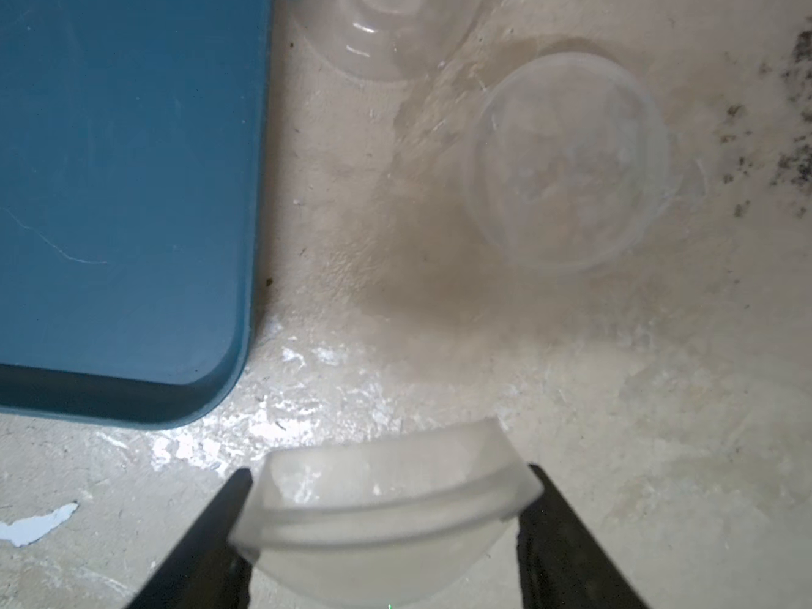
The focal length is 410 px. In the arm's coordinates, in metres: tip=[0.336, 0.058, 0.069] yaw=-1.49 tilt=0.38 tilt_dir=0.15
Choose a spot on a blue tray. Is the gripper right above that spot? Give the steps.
Blue tray: pixel (89, 174)
Going straight down, the gripper lands at: (385, 391)
Error right in the picture ≈ -0.103 m
Error up in the picture ≈ 0.073 m
Picture right, in the arm's axes = (cos(yaw), sin(yaw)) = (cos(-1.49), sin(-1.49)) = (0.081, -0.997)
Picture up, in the arm's axes = (-sin(yaw), cos(yaw)) = (0.997, 0.081)
Move = error right * picture right + error up * picture up = -0.103 * (0.081, -0.997) + 0.073 * (0.997, 0.081) = (0.064, 0.109) m
New position = tip + move = (0.336, 0.058) + (0.064, 0.109) = (0.400, 0.167) m
Length of the move = sqrt(0.064^2 + 0.109^2) = 0.126 m
Lined up (within 0.02 m)? 0.126 >= 0.02, so no
